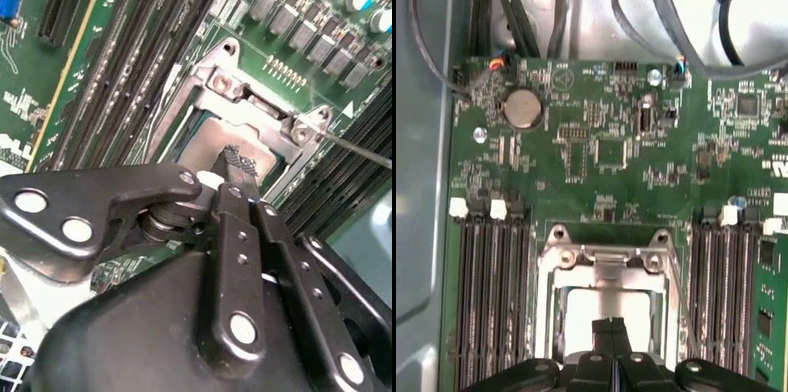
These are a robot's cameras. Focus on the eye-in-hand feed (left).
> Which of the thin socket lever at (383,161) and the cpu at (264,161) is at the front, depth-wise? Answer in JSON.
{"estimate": "thin socket lever"}
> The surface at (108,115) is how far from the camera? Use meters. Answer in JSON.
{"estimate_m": 0.156}
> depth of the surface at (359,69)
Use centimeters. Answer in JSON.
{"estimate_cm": 13.9}
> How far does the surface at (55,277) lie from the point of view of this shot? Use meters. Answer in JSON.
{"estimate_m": 0.068}
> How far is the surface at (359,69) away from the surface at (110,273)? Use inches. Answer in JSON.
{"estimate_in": 7.2}
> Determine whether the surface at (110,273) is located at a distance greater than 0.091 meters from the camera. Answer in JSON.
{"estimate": true}
